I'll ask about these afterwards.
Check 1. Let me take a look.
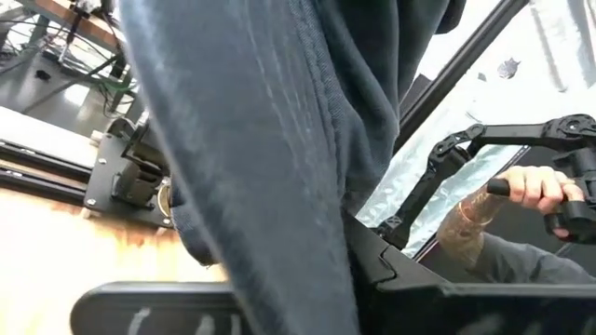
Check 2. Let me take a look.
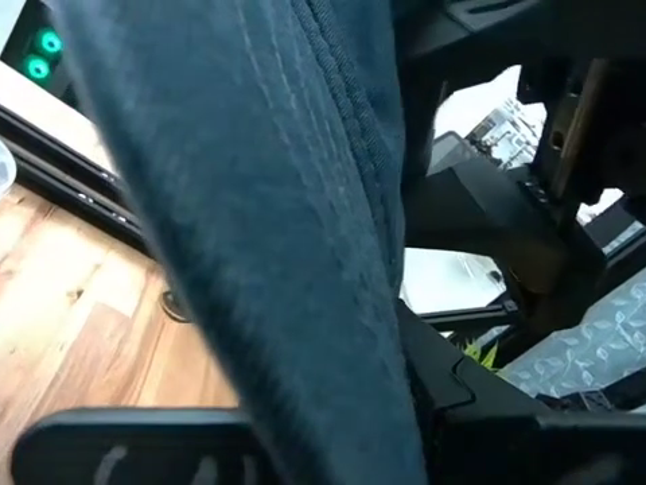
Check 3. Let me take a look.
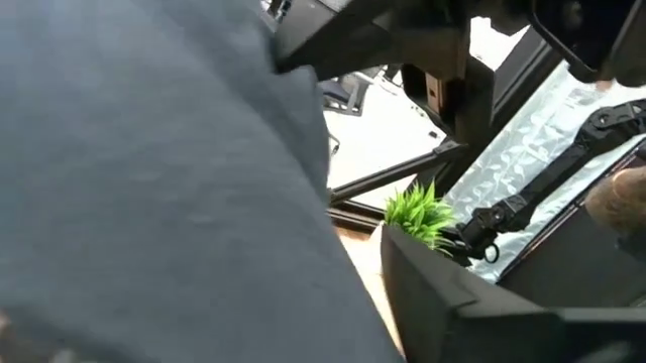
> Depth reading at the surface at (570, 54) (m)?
0.12 meters
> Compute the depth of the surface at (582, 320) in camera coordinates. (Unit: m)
0.04 meters
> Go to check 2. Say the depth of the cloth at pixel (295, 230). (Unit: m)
0.06 meters
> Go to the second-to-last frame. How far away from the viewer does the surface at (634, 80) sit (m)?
0.12 meters
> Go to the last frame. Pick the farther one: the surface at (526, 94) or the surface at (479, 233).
the surface at (479, 233)
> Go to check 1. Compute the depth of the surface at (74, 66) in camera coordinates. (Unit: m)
2.17 meters
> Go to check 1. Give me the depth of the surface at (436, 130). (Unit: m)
2.43 meters
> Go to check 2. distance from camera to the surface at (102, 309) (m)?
0.39 meters
